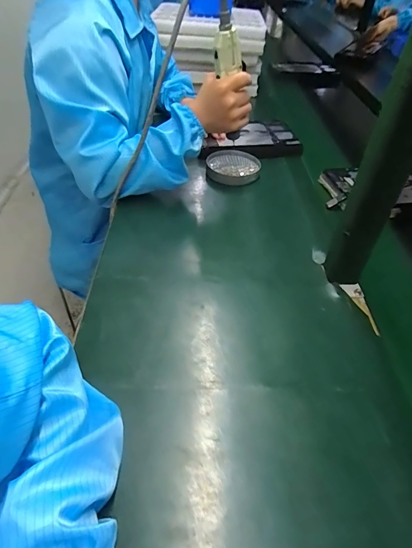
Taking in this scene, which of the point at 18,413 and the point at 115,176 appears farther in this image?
the point at 115,176

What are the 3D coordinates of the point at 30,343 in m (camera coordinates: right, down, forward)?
(-0.143, 0.057, 0.282)

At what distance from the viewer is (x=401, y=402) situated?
38.4 cm

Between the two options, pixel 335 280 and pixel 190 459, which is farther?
pixel 335 280

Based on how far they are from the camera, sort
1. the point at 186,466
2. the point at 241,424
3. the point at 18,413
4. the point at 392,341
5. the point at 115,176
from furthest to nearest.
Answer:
the point at 115,176 → the point at 392,341 → the point at 241,424 → the point at 186,466 → the point at 18,413

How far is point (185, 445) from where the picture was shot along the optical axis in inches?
13.83

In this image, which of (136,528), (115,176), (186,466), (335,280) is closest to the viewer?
(136,528)

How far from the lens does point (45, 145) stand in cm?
68.5

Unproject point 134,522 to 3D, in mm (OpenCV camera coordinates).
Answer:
(-63, 217, 301)

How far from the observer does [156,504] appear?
1.024 feet

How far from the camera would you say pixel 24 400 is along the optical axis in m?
0.26

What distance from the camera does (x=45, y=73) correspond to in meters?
0.54

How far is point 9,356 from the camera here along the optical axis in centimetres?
26.3

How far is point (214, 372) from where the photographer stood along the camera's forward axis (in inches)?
15.91

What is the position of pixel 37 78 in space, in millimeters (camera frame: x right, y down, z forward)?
(-261, -303, 537)

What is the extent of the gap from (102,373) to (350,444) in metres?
0.28

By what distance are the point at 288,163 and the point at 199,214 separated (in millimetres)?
273

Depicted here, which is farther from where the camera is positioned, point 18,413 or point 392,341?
point 392,341

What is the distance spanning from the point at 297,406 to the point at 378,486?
9.9 centimetres

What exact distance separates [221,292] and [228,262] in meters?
0.07

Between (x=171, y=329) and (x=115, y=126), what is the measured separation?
363 millimetres

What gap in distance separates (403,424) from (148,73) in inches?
28.88

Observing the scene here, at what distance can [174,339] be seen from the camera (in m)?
0.43
